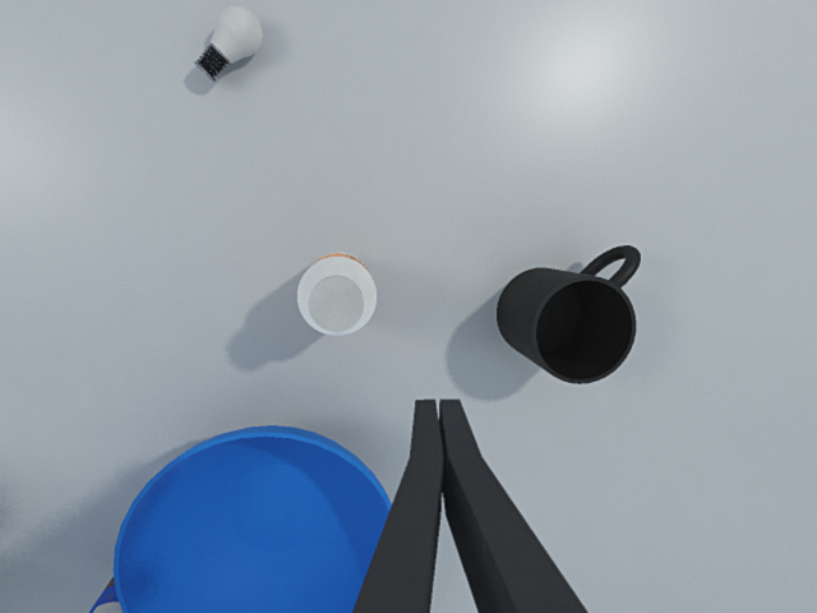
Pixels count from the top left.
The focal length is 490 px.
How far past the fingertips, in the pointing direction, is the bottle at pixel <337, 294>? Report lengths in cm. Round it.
15 centimeters

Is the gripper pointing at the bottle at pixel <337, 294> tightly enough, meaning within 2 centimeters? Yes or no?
no

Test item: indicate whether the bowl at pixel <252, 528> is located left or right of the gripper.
left

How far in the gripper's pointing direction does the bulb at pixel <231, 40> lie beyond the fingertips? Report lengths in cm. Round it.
26 centimeters

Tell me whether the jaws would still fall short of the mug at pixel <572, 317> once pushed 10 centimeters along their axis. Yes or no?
yes

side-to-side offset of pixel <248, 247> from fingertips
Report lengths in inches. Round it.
left: 5 inches

